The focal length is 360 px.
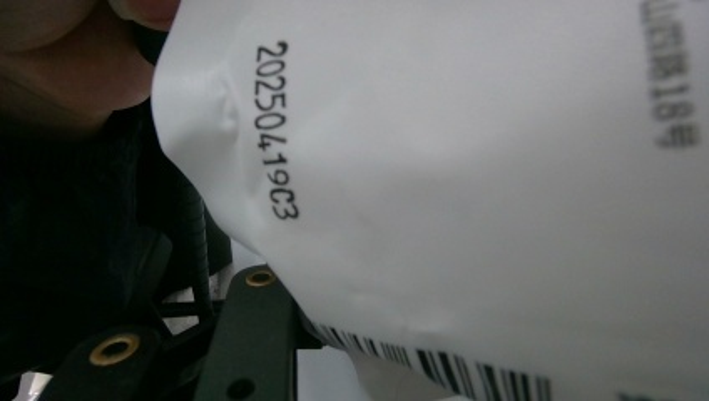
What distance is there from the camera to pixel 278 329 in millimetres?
74

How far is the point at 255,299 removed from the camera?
83mm

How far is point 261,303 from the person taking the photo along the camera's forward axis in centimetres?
8.2

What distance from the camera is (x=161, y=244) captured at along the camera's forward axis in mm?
271
